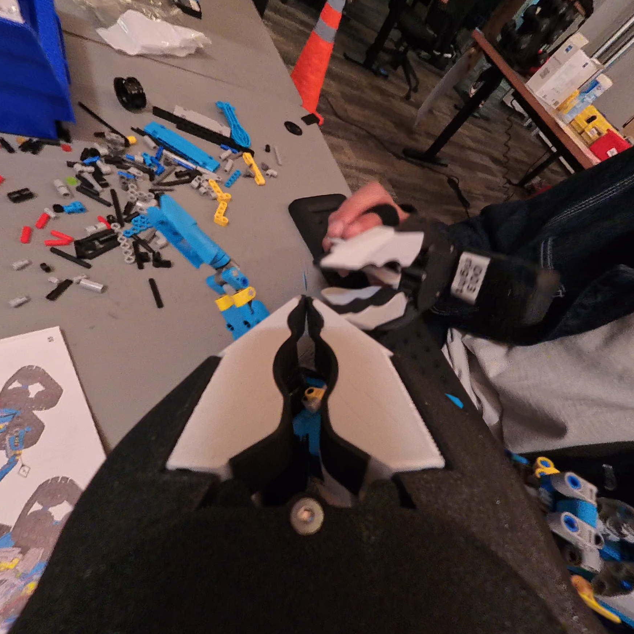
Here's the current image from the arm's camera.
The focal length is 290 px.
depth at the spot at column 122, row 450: 0.06 m.
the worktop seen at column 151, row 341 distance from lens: 0.25 m.
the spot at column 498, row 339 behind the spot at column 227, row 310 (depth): 0.20 m.
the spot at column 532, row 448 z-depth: 0.33 m.
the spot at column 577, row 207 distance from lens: 0.36 m.
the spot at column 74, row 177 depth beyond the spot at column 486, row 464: 0.23 m.
